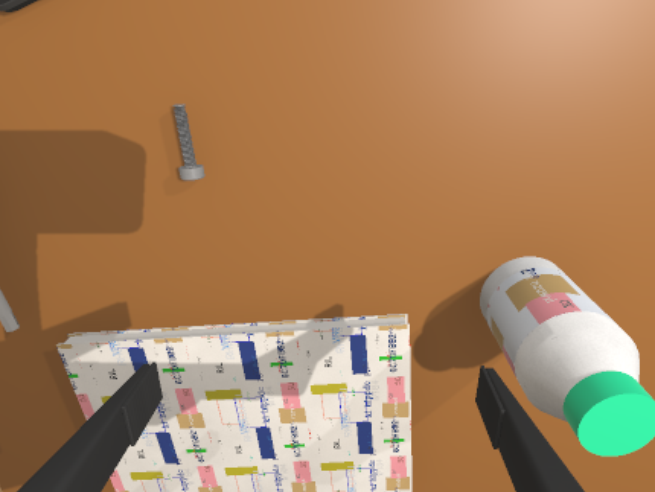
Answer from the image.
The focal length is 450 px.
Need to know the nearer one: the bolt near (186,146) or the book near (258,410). bolt
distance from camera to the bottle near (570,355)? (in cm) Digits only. 17.2
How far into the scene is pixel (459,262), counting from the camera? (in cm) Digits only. 24.6
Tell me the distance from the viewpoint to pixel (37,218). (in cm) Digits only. 24.9
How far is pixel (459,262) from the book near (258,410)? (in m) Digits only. 0.150
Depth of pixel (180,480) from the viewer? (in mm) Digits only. 299
